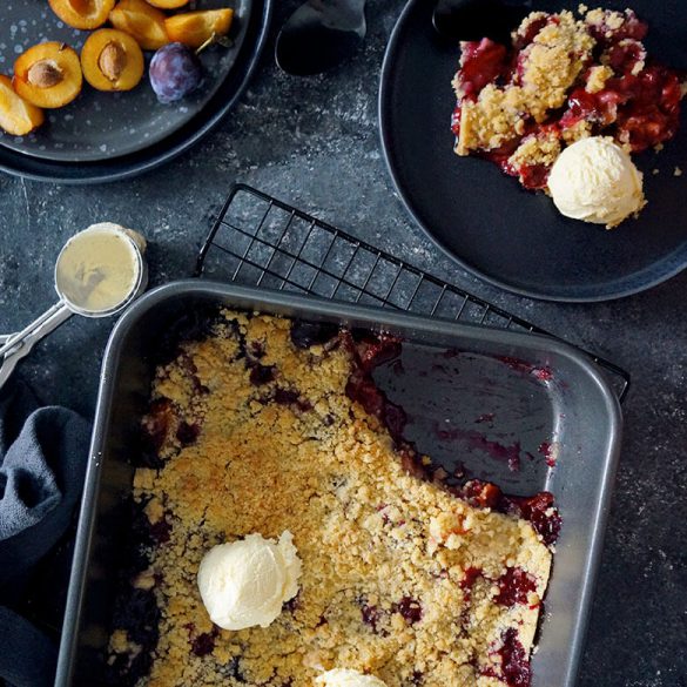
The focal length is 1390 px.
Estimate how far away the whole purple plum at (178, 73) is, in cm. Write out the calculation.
Edge pixels: (170, 43), (170, 104)
True size ≈ 3.4 cm
Apparent size = 104 - 43 = 61 px
Depth = focal length · true size / apparent size = 1390 · 3.4 / 61 = 77.5 cm
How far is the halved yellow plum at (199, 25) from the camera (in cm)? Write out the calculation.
Edge pixels: (164, 27), (233, 20)
True size ≈ 3.9 cm
Apparent size = √((233 - 164)² + (27 - 20)²) = 69 px
Depth = focal length · true size / apparent size = 1390 · 3.9 / 69 = 78.6 cm
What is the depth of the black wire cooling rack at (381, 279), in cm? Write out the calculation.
Edge pixels: (195, 268), (572, 345)
True size ≈ 22.3 cm
Apparent size = √((572 - 195)² + (345 - 268)²) = 385 px
Depth = focal length · true size / apparent size = 1390 · 22.3 / 385 = 80.5 cm
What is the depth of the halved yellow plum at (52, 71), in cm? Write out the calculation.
Edge pixels: (12, 77), (83, 77)
True size ≈ 4.0 cm
Apparent size = 83 - 12 = 71 px
Depth = focal length · true size / apparent size = 1390 · 4.0 / 71 = 78.3 cm
